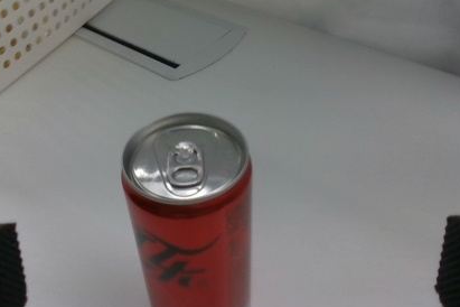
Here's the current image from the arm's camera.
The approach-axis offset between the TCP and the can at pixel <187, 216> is 7 centimeters.
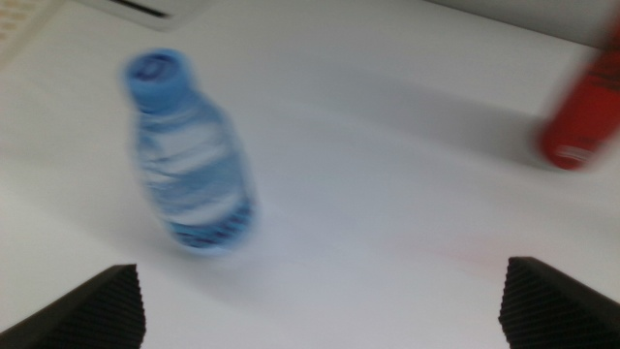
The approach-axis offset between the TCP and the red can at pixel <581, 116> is 22 centimeters.
